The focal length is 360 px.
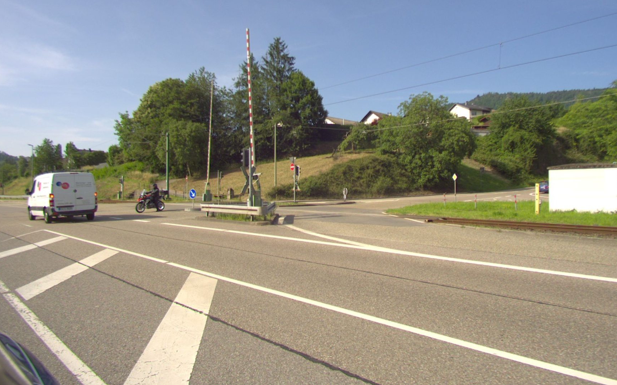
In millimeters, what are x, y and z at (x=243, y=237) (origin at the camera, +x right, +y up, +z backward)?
(-1875, -1247, -10305)

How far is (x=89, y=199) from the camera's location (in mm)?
16170

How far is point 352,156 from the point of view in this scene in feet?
170

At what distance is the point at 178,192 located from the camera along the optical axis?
161 feet

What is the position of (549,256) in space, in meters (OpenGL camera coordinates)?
(4.77, -1.22, -7.04)

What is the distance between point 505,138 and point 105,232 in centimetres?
7451

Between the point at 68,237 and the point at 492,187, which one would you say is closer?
the point at 68,237

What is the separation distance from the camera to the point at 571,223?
14.1 meters

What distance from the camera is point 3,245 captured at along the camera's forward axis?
31.7 feet

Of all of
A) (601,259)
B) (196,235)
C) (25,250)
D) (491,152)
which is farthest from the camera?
(491,152)

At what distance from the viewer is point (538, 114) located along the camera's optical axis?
72.4 meters

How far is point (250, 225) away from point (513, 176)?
214 feet

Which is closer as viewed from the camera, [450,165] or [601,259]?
[601,259]

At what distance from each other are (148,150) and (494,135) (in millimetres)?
68817

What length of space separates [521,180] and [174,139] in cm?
5963

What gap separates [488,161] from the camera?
6850 cm

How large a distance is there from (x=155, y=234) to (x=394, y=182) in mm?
41241

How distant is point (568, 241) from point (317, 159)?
44.9 m

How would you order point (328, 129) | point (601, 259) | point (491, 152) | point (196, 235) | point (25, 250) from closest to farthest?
point (601, 259) → point (25, 250) → point (196, 235) → point (328, 129) → point (491, 152)

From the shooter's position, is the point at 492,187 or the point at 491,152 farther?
the point at 491,152

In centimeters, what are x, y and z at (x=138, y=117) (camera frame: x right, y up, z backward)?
(-2933, 1260, -6168)

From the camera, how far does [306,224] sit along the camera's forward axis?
1336 cm

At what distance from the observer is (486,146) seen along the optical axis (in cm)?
7205
